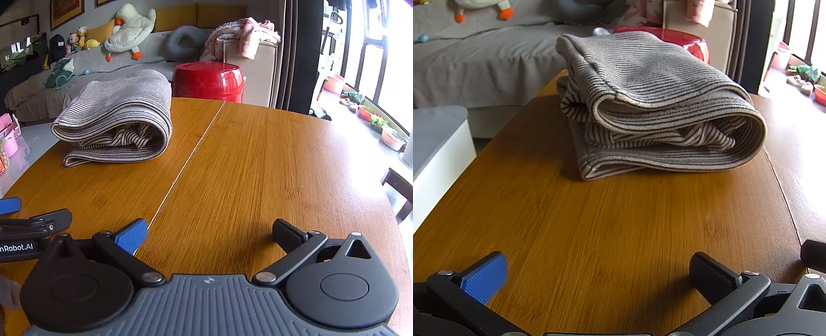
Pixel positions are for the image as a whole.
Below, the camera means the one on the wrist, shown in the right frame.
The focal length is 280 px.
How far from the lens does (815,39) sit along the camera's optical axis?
2479 millimetres

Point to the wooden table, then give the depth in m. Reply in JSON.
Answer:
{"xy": [597, 225], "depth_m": 0.174}

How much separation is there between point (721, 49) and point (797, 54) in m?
3.044

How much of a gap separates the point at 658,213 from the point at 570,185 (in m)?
0.065

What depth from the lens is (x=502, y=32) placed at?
1.128 meters

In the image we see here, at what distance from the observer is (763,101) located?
37.7 cm

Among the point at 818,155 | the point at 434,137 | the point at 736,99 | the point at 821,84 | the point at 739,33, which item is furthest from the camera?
the point at 821,84

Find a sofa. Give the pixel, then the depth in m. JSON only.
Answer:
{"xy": [445, 51], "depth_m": 0.979}

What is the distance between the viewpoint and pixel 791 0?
109.71 inches

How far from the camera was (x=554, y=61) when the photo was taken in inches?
34.73

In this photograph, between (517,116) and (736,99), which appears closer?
(736,99)

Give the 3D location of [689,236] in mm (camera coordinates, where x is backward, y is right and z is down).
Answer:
(-171, 44, 42)

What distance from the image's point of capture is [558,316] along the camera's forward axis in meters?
0.123

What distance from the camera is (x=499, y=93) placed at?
952 mm

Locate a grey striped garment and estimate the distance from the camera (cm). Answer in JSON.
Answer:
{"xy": [654, 107], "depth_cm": 18.9}

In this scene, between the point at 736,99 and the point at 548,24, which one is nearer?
the point at 736,99

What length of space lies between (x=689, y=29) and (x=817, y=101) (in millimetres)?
2080

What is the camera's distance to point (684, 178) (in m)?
0.218

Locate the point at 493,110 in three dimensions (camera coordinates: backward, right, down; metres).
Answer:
(-1.004, -0.481, -0.227)

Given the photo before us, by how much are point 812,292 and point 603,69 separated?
189mm
